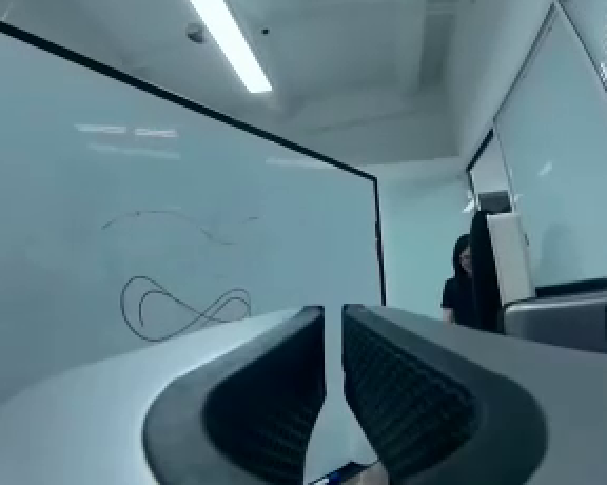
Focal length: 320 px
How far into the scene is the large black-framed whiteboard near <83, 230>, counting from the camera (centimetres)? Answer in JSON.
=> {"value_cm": 49.5}
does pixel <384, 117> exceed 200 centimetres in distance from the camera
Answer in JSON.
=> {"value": true}
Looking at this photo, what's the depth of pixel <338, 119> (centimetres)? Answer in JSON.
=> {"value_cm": 324.3}
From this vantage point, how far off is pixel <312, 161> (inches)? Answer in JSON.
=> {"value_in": 36.3}
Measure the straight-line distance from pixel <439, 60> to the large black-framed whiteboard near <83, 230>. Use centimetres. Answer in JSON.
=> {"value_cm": 322.6}
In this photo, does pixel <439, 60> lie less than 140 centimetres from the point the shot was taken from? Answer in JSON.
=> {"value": false}
